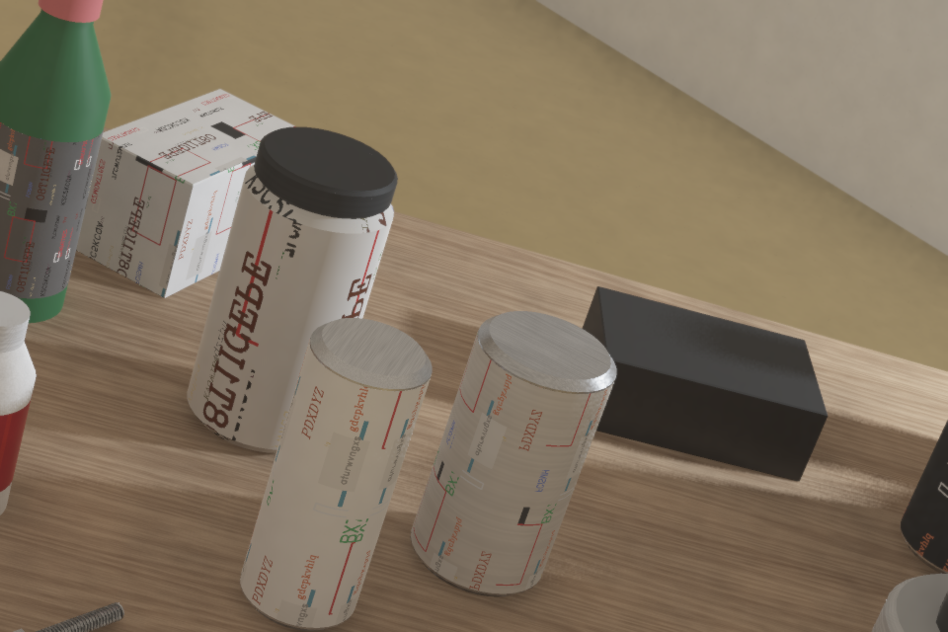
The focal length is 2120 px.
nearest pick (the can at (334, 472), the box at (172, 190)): the can
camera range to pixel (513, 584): 98.6 centimetres
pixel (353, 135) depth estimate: 344.0 centimetres
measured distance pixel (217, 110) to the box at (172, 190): 10.1 centimetres
